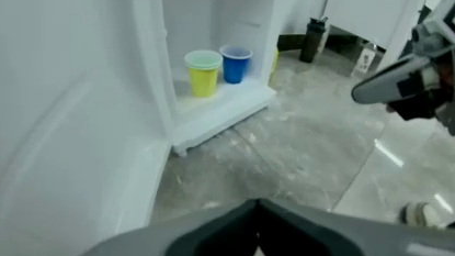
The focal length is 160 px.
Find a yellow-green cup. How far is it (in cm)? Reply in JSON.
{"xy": [203, 75], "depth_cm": 31.0}
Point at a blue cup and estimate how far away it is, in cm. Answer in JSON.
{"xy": [236, 65], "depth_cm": 36.7}
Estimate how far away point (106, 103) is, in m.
0.15
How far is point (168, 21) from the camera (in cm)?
32.5
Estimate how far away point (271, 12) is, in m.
0.32
